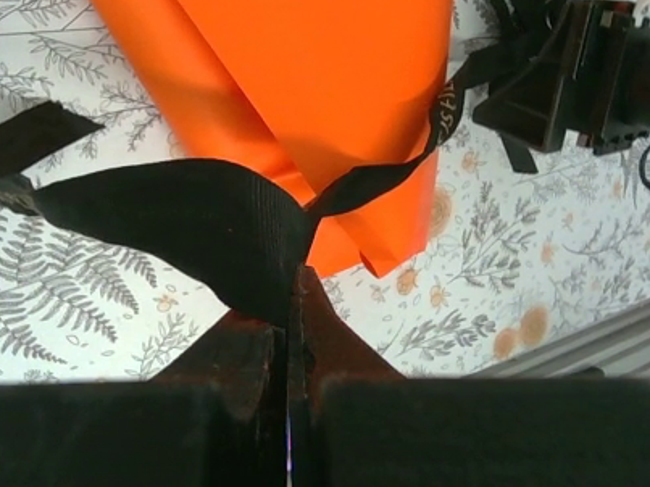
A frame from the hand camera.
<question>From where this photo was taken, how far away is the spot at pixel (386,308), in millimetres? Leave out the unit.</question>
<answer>479</answer>
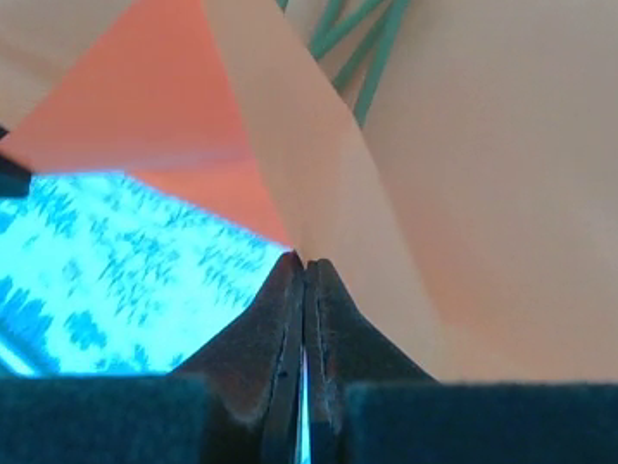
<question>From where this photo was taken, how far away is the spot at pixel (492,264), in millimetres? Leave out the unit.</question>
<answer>248</answer>
